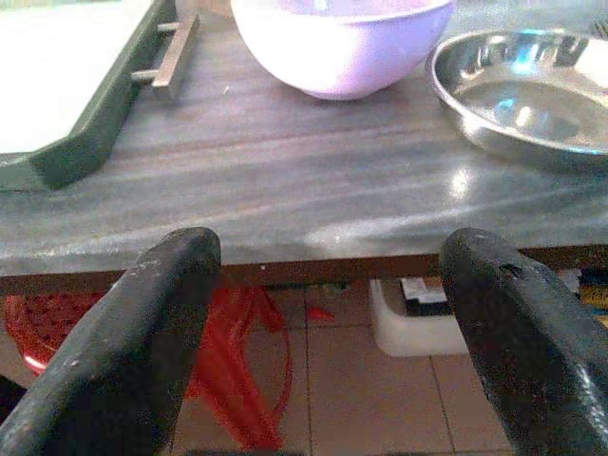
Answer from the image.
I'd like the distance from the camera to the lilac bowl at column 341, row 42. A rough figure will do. approx. 193 millimetres
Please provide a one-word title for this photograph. Tableware
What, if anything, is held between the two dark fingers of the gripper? Nothing
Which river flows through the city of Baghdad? The Tigris
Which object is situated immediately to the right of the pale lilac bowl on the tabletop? A shiny metal bowl
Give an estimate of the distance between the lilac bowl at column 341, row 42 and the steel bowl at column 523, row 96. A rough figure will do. approx. 129 millimetres
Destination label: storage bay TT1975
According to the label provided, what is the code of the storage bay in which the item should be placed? TT1975
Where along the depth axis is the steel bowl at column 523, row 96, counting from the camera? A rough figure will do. approx. 239 millimetres
